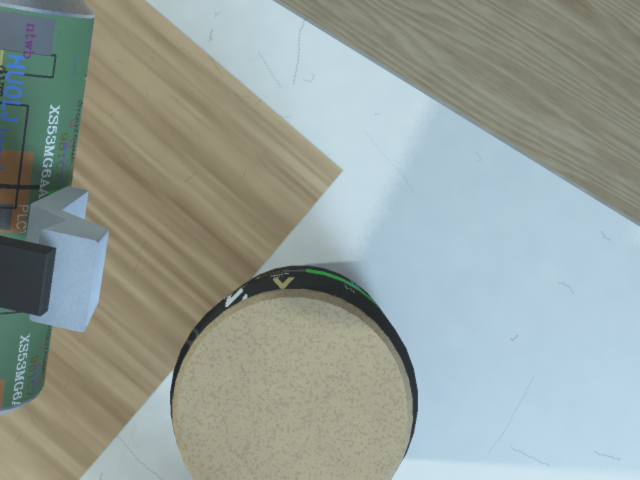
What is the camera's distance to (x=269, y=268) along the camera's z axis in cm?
45.8

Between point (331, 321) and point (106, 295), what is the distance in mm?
167

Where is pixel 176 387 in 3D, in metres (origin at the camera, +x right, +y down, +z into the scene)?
(-0.048, 0.049, 0.327)

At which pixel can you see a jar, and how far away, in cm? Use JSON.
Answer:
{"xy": [294, 383], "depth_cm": 32.6}

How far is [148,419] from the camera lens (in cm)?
45.9

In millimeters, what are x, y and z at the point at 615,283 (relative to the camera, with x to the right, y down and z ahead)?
(137, 20, 458)

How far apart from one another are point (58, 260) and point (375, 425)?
0.127m

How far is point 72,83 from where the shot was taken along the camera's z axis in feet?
0.979

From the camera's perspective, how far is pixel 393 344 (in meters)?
0.343

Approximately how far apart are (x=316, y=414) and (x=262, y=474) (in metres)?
0.027

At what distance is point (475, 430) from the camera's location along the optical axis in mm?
459

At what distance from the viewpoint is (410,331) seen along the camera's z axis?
0.458 metres

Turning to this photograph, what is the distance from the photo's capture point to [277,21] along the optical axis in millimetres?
456

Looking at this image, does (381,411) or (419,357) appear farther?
(419,357)

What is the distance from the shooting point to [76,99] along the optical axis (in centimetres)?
30.3

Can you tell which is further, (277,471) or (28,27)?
(277,471)

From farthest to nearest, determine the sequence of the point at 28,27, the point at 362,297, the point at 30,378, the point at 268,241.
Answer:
the point at 268,241 → the point at 362,297 → the point at 30,378 → the point at 28,27
